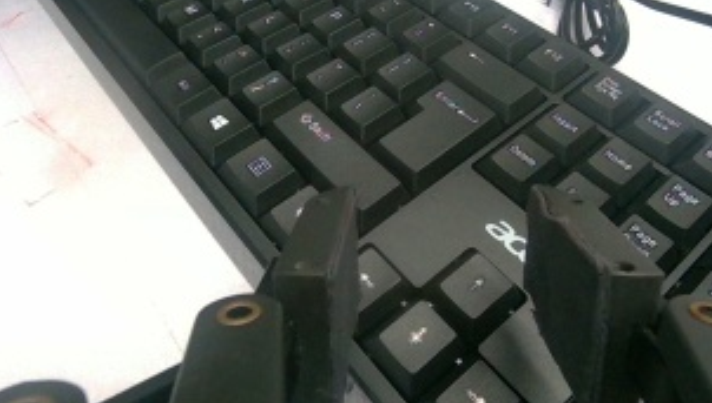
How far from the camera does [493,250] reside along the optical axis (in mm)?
130

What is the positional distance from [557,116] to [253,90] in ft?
0.314

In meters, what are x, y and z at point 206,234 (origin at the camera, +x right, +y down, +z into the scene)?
(-0.046, 0.010, 0.163)

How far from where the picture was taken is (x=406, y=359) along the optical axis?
113 millimetres

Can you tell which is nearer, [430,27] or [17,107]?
[430,27]

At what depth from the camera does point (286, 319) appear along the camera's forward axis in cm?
7.0

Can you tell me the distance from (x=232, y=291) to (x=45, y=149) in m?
0.095

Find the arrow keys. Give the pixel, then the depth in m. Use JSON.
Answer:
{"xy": [418, 335], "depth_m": 0.116}

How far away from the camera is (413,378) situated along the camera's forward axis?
111mm

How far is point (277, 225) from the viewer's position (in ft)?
0.448

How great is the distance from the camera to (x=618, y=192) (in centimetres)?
13.2

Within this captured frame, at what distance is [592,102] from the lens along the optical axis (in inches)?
5.97

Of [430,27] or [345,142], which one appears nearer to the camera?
[345,142]

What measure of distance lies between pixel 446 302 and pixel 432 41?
9.5cm

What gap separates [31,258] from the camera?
0.533 ft

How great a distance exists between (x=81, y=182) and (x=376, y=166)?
0.339 ft

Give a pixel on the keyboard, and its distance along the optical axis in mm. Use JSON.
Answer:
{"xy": [371, 69], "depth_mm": 171}

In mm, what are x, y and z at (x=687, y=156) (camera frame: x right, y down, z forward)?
(94, -13, 138)

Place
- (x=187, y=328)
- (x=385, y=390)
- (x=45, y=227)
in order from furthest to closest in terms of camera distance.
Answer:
(x=45, y=227) > (x=187, y=328) > (x=385, y=390)
